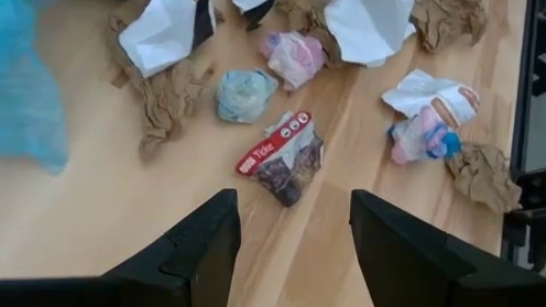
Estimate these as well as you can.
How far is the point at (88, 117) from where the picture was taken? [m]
I'd estimate 0.259 metres.
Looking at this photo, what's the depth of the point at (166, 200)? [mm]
I'd estimate 258 millimetres.
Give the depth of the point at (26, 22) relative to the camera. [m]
I'd estimate 0.217 metres.
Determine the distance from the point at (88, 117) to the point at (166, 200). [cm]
My estimate is 8.5 centimetres.
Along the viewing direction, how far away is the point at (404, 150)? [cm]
It's about 31.8 centimetres away.
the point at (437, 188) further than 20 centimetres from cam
Yes
